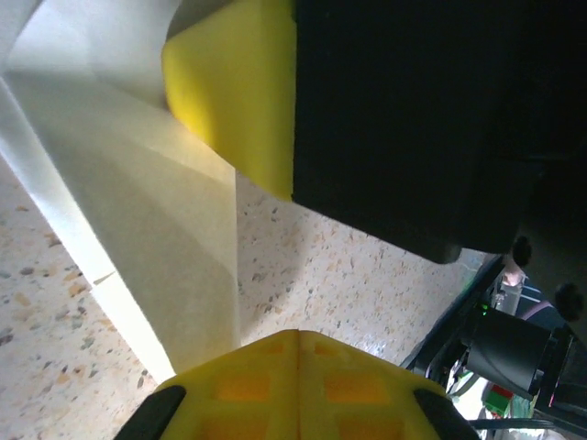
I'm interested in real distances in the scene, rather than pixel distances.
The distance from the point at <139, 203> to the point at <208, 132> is 2.5 cm.
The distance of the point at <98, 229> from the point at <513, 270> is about 43.8 cm.
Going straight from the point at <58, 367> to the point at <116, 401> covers 2.0 cm.
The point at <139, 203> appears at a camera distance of 8.1 cm.
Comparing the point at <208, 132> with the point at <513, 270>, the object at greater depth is the point at <513, 270>.
